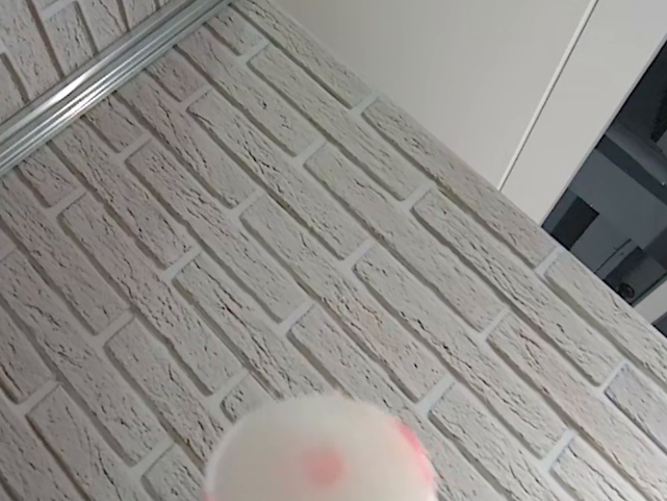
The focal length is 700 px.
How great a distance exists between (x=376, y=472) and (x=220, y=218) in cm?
67.4

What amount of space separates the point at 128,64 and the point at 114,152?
10.4 centimetres

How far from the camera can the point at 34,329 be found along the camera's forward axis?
2.233ft

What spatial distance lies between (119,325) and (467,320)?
34.1cm

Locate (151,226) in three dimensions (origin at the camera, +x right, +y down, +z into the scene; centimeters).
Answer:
(-19.1, -2.4, 72.5)

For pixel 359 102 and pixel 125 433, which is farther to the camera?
pixel 359 102

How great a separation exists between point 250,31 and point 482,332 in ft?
1.388

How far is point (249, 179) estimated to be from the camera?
0.749 m

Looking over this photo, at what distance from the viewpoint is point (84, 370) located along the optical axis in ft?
2.189

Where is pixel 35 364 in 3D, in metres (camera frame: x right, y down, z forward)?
(-0.284, 0.100, 0.668)

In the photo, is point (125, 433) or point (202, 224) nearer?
point (125, 433)

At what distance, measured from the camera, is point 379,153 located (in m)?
0.765

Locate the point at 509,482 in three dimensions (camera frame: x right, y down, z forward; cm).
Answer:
(15.7, 19.3, 64.5)

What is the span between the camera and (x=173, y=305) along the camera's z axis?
693mm

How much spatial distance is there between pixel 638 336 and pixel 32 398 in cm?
58.3

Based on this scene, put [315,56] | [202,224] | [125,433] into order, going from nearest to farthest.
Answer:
[125,433], [202,224], [315,56]

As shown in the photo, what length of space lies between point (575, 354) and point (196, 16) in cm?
54.8

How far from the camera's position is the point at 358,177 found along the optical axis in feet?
2.475

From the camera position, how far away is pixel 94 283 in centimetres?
69.9

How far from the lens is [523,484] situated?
0.645 m

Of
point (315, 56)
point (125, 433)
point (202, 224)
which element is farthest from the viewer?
point (315, 56)

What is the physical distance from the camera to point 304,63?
0.808 meters
